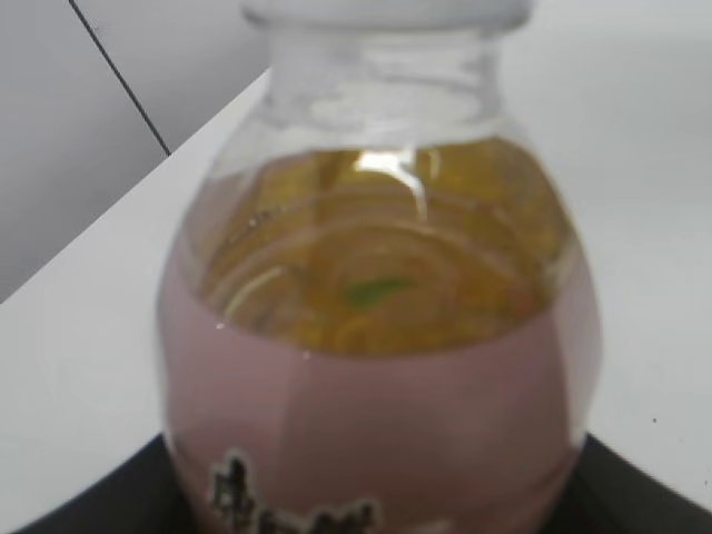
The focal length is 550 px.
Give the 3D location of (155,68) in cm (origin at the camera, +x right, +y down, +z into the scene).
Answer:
(-19.9, -17.8, 54.5)

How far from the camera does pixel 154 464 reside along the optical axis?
8.3cm

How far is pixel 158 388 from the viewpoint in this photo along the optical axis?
306 mm

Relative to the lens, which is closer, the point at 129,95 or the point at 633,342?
the point at 633,342

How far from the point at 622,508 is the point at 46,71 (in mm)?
526

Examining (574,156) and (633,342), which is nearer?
(633,342)

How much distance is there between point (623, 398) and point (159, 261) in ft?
0.984

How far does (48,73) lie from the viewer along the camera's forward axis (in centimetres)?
46.7

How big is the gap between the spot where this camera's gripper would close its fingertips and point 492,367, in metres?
0.173

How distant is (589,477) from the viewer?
0.256 ft

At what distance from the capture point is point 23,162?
46.9 centimetres

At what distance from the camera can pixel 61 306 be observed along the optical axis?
381mm

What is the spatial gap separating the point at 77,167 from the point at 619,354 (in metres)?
0.473

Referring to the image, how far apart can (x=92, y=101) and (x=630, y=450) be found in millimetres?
499

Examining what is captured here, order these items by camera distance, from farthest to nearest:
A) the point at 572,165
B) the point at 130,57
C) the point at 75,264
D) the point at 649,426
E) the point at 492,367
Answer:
the point at 130,57 → the point at 75,264 → the point at 572,165 → the point at 492,367 → the point at 649,426

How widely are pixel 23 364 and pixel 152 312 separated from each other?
0.285 feet

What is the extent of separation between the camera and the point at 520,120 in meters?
0.391

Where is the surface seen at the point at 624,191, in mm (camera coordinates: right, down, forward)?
(152, -32, 312)

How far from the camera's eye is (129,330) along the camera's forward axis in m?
0.344

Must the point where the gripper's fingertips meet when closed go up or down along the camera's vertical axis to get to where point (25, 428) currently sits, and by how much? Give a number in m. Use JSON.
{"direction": "down", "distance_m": 0.066}

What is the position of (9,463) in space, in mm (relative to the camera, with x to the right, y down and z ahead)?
(-187, 116, 296)

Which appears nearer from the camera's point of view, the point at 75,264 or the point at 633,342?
the point at 633,342

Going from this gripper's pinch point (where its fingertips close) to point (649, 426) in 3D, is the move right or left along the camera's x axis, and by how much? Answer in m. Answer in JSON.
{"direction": "right", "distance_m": 0.115}

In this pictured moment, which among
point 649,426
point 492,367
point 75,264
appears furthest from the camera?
point 75,264

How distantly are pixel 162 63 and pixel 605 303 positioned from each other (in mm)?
472

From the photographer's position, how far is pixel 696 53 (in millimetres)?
379

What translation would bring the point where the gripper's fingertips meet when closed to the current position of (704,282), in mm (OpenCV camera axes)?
(161, -20, 139)
